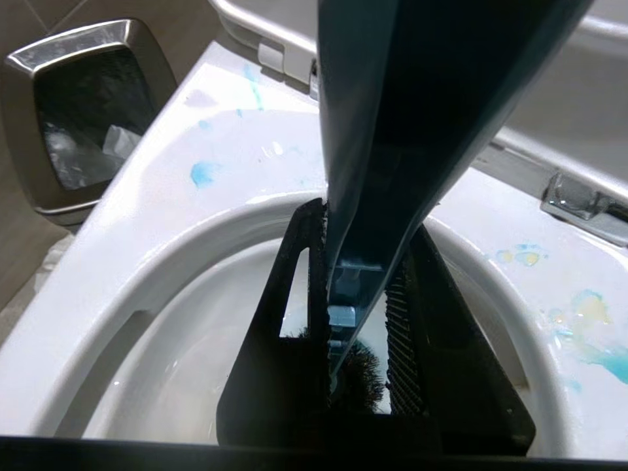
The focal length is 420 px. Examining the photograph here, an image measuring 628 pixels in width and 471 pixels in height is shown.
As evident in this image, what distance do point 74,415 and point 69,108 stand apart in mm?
403

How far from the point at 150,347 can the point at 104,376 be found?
42mm

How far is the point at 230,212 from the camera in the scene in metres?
0.278

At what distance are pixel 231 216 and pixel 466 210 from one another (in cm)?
15.4

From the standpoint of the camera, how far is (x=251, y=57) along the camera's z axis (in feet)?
1.005

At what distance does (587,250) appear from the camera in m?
0.267

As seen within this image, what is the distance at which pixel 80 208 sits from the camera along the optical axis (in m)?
0.414

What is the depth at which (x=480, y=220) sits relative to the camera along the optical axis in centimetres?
27.4

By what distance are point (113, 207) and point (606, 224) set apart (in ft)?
1.025

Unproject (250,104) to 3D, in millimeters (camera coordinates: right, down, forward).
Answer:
(-46, -94, 301)

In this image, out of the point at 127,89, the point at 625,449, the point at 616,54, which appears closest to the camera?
the point at 616,54

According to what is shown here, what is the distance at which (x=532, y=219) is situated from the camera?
27.3cm

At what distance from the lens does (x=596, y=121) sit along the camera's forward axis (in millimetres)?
211

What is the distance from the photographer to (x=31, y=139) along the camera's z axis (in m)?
0.440

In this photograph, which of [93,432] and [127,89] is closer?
[93,432]

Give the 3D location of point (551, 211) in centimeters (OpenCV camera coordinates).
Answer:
(15.3, -1.5, 27.0)

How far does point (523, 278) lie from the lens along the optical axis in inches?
10.38

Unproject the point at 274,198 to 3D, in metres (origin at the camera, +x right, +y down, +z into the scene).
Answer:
(-0.027, -0.025, 0.282)

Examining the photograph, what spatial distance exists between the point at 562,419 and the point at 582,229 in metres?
0.118

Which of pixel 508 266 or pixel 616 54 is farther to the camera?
pixel 508 266

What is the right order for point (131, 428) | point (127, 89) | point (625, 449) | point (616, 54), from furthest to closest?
point (127, 89)
point (131, 428)
point (625, 449)
point (616, 54)

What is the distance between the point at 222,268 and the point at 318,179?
10.3 cm

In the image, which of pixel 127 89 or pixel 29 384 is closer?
pixel 29 384
